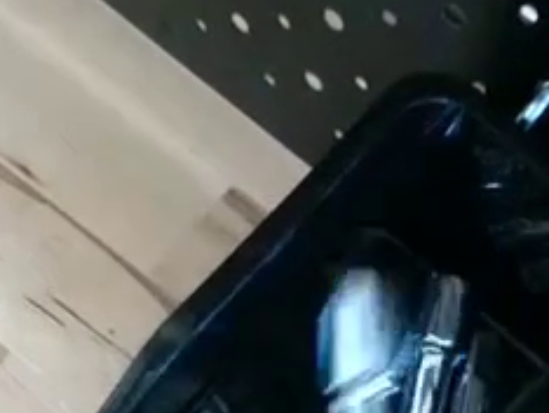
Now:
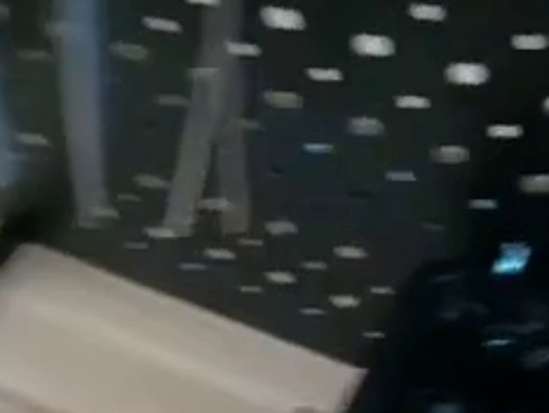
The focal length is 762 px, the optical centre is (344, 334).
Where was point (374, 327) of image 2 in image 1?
[337, 124]
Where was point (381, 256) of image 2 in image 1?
[369, 39]
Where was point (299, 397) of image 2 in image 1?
[231, 176]
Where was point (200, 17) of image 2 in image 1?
out of view
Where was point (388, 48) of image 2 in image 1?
out of view
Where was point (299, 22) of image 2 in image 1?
out of view
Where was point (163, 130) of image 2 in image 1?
out of view
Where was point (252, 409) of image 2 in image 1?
[173, 173]
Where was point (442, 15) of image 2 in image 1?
out of view
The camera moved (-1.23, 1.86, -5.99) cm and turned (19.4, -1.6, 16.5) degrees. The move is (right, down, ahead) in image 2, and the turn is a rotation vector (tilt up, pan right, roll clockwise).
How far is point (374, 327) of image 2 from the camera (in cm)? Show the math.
Same point in image 1: (337, 124)
Lens distortion: small
Without the rotation = (337, 124) rotated by (-19.4, 1.6, -16.5) degrees = (337, 391)
Parallax in y = 391 - 327 = 64 px
Pixels from centre = 391 - 334 = 57 px
Depth = (focal length * move down - pixels from centre * move ahead) / parallax = (762 * 1.86 - 57 * (-5.99)) / 64 = (1417.32 - (-341.43)) / 64 = 1758.75 / 64 = 27.5 cm
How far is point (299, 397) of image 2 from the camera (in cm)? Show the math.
Same point in image 1: (231, 176)
Lens distortion: small
Without the rotation = (231, 176) rotated by (-19.4, 1.6, -16.5) degrees = (250, 469)
Parallax in y = 469 - 397 = 72 px
Pixels from centre = 469 - 334 = 135 px
Depth = (focal length * move down - pixels from centre * move ahead) / parallax = (762 * 1.86 - 135 * (-5.99)) / 72 = (1417.32 - (-808.65)) / 72 = 2225.97 / 72 = 30.9 cm
